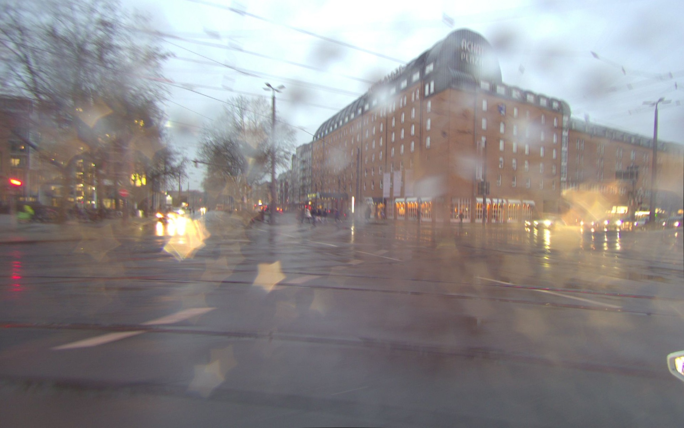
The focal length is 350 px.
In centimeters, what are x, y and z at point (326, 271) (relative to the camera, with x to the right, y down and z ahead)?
(-46, 134, 895)

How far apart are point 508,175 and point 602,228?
25132mm

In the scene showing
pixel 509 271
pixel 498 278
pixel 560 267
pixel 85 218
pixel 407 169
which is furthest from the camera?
pixel 407 169

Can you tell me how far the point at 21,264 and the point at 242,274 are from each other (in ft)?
20.1

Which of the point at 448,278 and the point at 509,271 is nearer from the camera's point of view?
the point at 448,278

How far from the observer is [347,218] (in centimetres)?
4917

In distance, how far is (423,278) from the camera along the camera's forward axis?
8.36 metres

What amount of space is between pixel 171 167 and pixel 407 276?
67063 millimetres

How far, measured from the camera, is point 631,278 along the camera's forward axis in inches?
335

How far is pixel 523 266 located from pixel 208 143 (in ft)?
177

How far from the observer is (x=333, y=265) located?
965 centimetres

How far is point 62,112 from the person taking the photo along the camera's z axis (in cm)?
2760

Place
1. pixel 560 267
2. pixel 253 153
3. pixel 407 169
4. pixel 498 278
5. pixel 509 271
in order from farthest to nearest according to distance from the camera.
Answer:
pixel 407 169 → pixel 253 153 → pixel 560 267 → pixel 509 271 → pixel 498 278

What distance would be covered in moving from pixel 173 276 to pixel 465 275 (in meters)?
6.76

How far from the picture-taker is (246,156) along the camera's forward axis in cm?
5737

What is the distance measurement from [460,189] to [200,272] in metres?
50.1

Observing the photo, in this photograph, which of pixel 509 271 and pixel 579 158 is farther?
pixel 579 158

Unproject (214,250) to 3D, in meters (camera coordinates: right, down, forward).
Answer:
(-4.69, 1.17, 12.70)

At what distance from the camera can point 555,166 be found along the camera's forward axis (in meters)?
65.7

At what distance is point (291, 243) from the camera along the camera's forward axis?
3434 centimetres

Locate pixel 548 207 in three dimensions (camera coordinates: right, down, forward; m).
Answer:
(39.18, -1.67, 67.44)

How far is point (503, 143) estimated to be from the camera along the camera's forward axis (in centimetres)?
5795

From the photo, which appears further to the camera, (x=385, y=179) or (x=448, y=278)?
(x=385, y=179)
